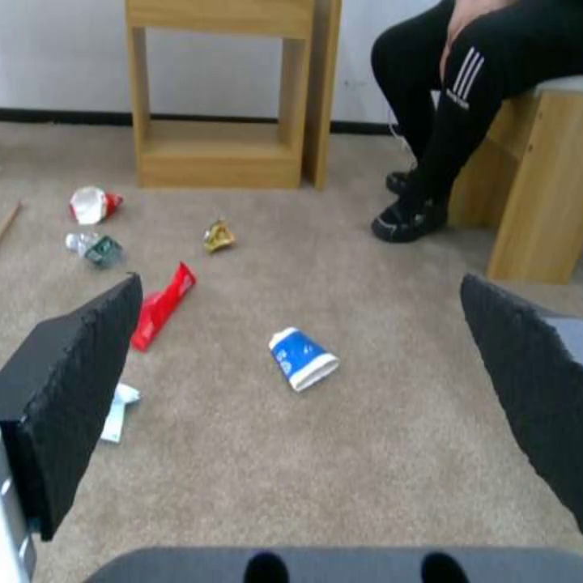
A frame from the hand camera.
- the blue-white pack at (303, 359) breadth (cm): 9.1
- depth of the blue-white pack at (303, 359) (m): 0.767
